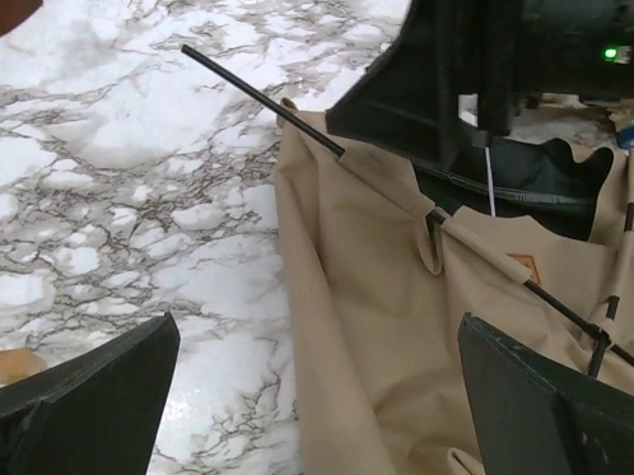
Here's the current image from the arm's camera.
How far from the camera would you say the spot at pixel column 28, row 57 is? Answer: I'd say 43 centimetres.
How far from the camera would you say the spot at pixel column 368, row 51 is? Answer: I'd say 51 centimetres.
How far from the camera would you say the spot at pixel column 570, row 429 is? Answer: I'd say 8 centimetres.
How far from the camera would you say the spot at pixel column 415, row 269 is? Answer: I'd say 39 centimetres.
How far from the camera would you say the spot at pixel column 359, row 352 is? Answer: I'd say 37 centimetres.
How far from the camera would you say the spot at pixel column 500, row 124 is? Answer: I'd say 22 centimetres.
